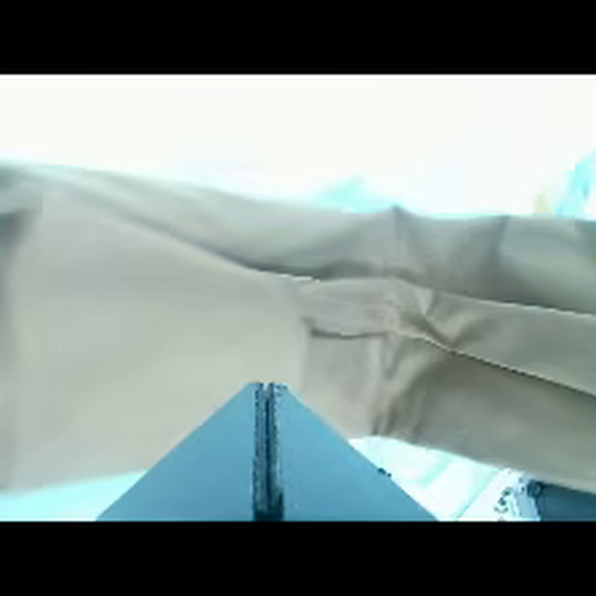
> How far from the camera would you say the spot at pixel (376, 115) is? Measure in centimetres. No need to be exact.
44 centimetres
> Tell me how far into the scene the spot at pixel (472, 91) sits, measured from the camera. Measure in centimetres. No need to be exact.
50 centimetres
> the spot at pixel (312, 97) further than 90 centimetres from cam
no
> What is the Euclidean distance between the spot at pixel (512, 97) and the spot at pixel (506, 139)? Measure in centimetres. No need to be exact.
3 centimetres
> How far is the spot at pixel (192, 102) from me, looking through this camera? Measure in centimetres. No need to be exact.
36 centimetres
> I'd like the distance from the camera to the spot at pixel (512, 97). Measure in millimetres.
525 millimetres
